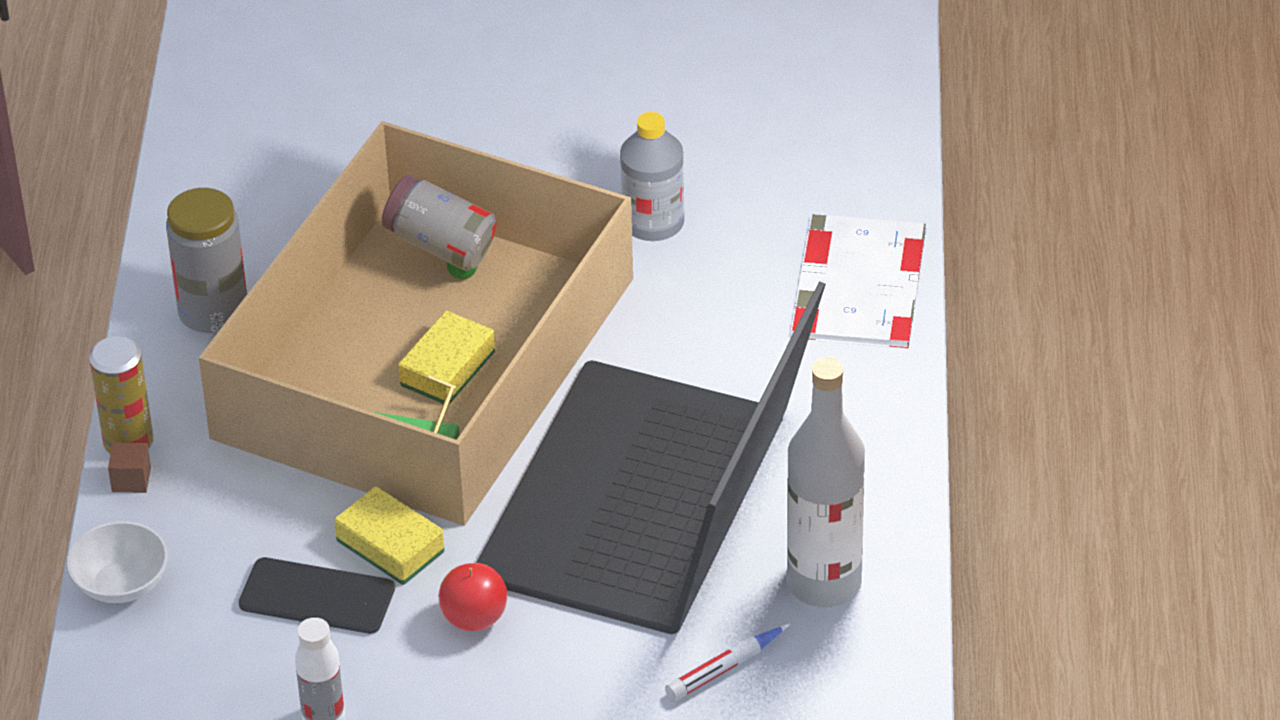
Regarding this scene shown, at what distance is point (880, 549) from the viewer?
4215 mm

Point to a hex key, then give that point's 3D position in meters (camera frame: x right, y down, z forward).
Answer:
[446, 400], at (-0.201, 0.042, 4.319)

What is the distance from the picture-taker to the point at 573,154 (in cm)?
464.7

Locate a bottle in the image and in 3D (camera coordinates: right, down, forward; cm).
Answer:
(653, 179), at (1.5, -19.4, 448.0)

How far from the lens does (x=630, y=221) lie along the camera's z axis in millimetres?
4439

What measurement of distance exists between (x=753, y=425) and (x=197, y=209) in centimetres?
69.4

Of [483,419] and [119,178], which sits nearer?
[483,419]

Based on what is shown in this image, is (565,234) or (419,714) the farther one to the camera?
(565,234)

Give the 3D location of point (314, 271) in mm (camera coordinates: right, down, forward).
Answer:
(-349, -95, 4455)

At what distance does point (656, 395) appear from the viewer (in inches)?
171.65

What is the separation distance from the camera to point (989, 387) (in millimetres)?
5312

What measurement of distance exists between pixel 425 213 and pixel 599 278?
7.89 inches

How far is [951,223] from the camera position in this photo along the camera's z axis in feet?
18.142

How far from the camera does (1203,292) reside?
17.804ft

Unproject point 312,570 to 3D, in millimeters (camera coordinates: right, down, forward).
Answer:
(-331, 213, 4200)

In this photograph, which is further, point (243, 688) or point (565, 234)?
point (565, 234)

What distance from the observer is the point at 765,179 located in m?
4.611

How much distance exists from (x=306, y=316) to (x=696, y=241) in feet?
1.426

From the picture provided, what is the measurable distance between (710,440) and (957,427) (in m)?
1.006
